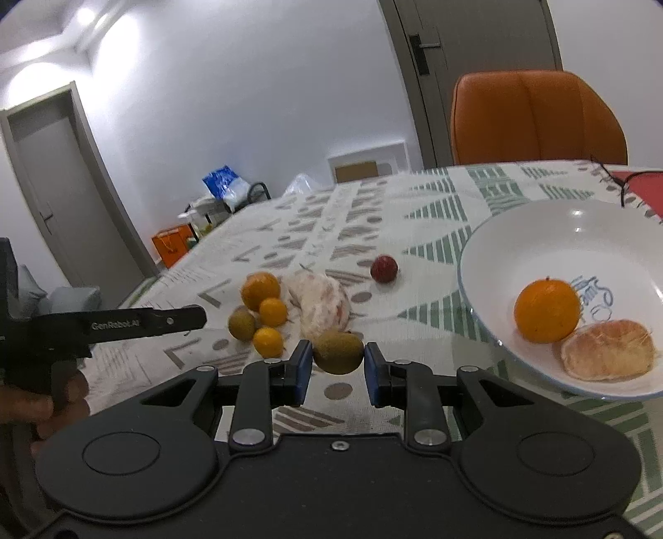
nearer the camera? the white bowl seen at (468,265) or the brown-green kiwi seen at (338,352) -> The brown-green kiwi
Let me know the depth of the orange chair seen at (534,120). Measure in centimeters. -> Approximately 58.6 centimetres
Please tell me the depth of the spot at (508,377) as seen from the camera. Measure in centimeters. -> Approximately 16.1 centimetres
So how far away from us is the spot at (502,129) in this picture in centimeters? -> Approximately 59.2 centimetres
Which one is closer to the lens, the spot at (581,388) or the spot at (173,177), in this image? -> The spot at (581,388)
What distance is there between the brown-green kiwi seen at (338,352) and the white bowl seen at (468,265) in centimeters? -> Approximately 12.1 centimetres
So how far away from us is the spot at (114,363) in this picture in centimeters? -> Approximately 28.6 centimetres
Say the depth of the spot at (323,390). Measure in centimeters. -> Approximately 19.7 centimetres
